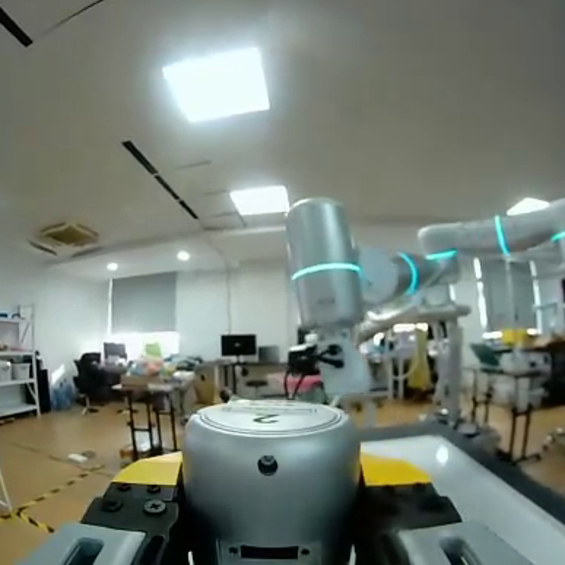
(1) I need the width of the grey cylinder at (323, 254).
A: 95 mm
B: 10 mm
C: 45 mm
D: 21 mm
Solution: A
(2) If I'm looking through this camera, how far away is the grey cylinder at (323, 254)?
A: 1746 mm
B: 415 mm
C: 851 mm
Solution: B
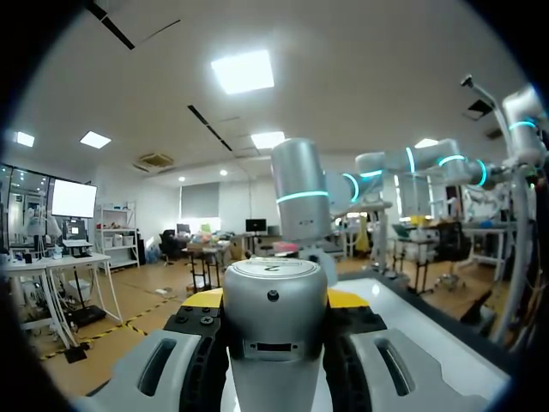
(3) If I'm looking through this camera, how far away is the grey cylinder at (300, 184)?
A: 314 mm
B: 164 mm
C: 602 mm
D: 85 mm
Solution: A
